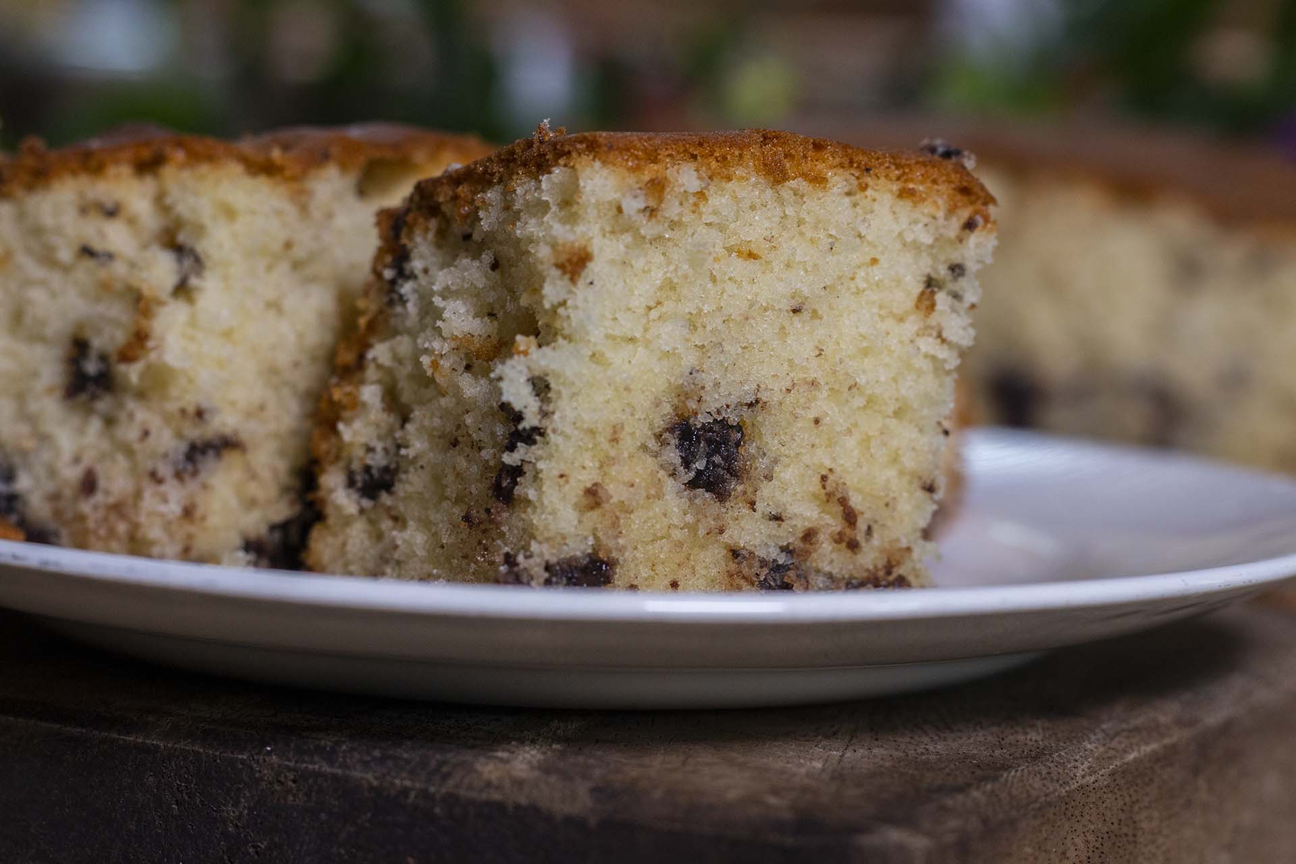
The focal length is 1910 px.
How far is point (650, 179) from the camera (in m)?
0.20
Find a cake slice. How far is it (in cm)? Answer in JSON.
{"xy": [655, 366], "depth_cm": 20.9}
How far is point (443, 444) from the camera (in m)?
0.22
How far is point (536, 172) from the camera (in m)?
0.20
